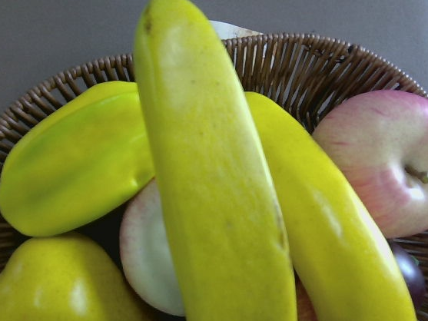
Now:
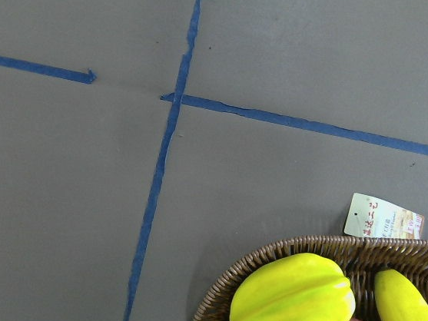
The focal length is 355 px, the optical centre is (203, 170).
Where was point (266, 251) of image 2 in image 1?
[41, 92]
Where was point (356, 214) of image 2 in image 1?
hidden
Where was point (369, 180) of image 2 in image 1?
[197, 2]
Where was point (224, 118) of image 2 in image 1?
out of view
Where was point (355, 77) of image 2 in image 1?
out of view
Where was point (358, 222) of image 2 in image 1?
hidden
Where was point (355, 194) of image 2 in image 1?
hidden
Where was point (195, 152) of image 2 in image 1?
out of view
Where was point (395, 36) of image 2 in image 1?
out of view
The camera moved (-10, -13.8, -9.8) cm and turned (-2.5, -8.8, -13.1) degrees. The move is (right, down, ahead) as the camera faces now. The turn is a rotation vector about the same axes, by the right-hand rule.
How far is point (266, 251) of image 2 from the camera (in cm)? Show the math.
Match in image 1: (41, 92)
Lens distortion: small
Without the rotation = (41, 92) rotated by (2.5, 8.8, 13.1) degrees = (123, 53)
Shift in y = 53 - 251 = -198 px
Pixels from centre = 53 - 170 = -117 px
Depth = (focal length · move down - pixels from centre · move ahead) / shift = (355 · (-13.8) - (-117) · (-9.8)) / (-198) = (-4899 - 1146.6) / (-198) = -6045.6 / (-198) = 30.5 cm
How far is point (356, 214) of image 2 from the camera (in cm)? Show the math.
Match in image 1: hidden, so can't triangulate
Estimated depth ≈ 34.4 cm
